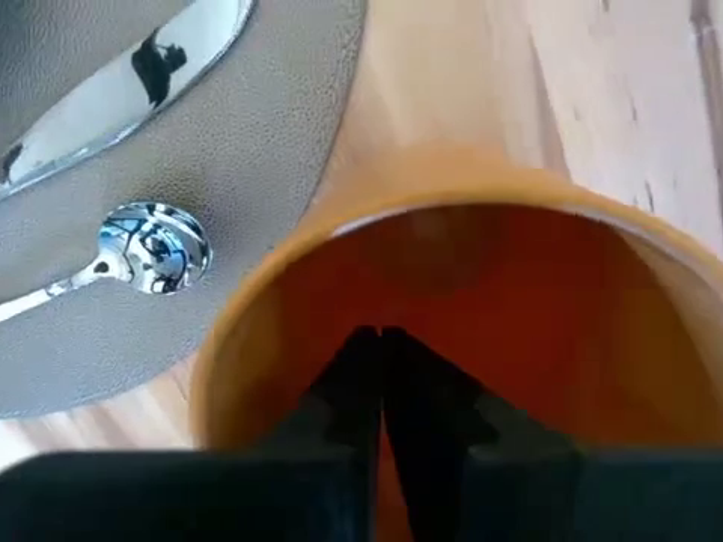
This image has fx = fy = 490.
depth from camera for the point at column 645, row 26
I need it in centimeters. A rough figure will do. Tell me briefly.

The point at column 645, row 26 sits about 14 centimetres away.

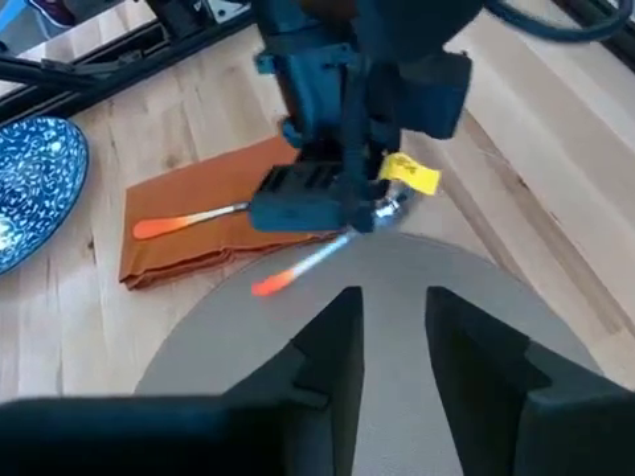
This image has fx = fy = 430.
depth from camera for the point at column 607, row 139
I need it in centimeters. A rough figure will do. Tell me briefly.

The point at column 607, row 139 sits about 34 centimetres away.

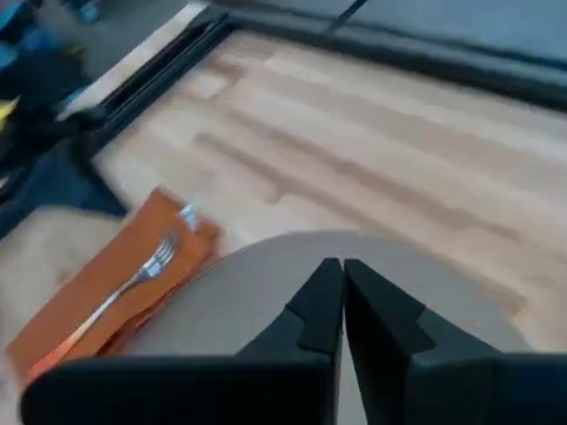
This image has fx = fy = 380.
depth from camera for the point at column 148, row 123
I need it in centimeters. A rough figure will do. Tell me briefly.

The point at column 148, row 123 sits about 58 centimetres away.

